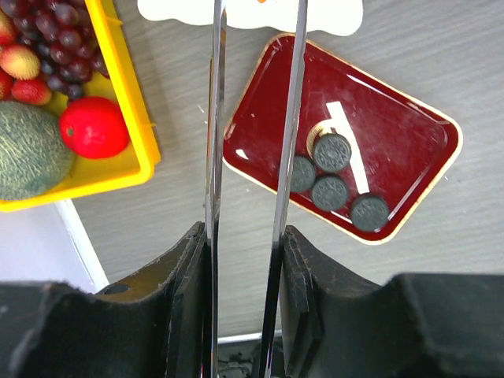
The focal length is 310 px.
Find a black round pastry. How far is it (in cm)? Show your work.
Pixel: (329, 190)
Edge pixels: (311, 193), (348, 193)
Size in pixels = 348 - 311 = 37 px
True size ≈ 4.4 cm
Distance from the camera = focal length · true size / size in pixels = 310 · 4.4 / 37 = 36.9 cm
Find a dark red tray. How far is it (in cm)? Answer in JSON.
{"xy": [408, 142], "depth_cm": 35.2}
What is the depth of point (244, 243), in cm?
43.1
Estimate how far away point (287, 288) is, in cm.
9.5
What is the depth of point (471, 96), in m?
0.330
